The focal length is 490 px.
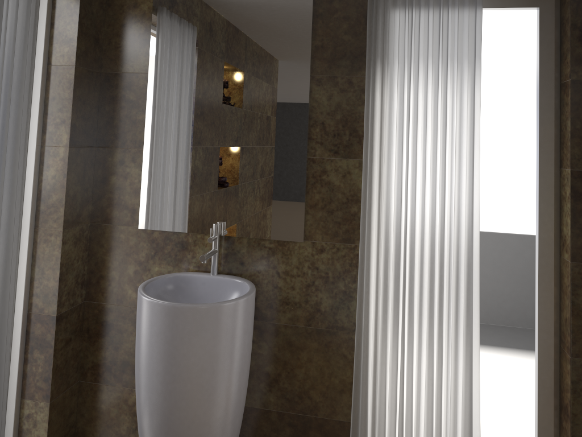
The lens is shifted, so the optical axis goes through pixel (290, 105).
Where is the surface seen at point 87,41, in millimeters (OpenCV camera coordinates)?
(-931, -291, 2251)

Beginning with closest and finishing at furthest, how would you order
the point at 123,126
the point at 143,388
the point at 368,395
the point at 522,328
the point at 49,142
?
the point at 143,388 < the point at 368,395 < the point at 49,142 < the point at 123,126 < the point at 522,328

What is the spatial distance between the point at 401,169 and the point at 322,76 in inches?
20.5

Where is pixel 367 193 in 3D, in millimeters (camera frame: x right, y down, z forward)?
(322, 371, 2067)

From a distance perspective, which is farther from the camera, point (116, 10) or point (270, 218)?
point (116, 10)

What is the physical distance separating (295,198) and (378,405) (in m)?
0.87

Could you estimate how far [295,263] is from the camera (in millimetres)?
2111

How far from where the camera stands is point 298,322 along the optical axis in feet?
6.85

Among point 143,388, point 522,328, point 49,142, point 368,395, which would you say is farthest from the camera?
point 522,328

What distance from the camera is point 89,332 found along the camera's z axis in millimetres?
2265

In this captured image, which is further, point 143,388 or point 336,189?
point 336,189

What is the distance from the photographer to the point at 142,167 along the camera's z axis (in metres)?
2.27

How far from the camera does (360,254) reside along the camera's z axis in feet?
6.62

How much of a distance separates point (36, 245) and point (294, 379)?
1.25m

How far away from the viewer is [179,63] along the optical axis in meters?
2.28

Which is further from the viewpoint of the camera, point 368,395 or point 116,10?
point 116,10

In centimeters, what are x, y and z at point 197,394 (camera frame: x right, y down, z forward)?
(-33, 101, 172)

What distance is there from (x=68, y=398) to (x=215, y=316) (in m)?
1.00

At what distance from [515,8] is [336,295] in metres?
1.45

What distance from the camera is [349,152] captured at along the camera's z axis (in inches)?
82.9

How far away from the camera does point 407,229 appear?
6.64 feet

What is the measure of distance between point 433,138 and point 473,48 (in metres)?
0.40

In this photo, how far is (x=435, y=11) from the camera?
205 cm
